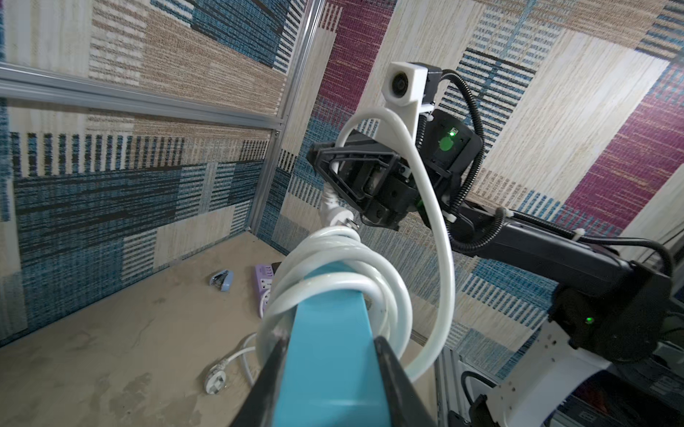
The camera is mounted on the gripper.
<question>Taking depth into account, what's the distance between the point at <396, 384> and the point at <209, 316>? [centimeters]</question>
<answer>56.9 cm</answer>
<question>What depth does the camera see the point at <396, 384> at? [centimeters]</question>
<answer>7.8 cm</answer>
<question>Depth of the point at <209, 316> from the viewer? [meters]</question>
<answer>0.528 m</answer>
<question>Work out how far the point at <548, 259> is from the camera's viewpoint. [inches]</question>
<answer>13.3 in</answer>
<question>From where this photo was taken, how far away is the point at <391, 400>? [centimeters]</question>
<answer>7.4 cm</answer>
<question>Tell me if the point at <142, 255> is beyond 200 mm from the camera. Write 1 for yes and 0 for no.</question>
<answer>1</answer>
